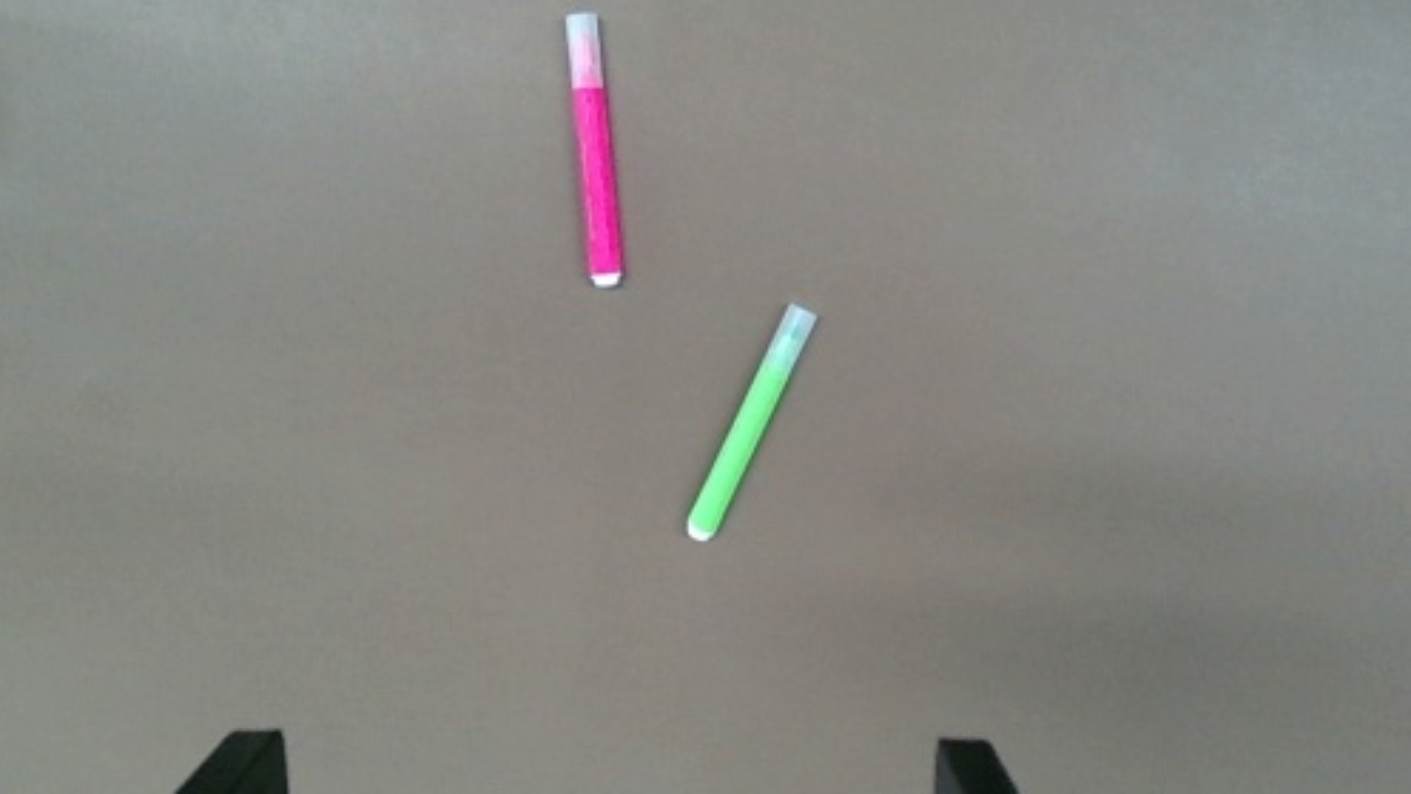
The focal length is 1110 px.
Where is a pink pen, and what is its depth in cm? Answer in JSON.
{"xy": [584, 27], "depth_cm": 53.2}
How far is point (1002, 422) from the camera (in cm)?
57.1
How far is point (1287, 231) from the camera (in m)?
0.552
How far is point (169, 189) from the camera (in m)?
0.555
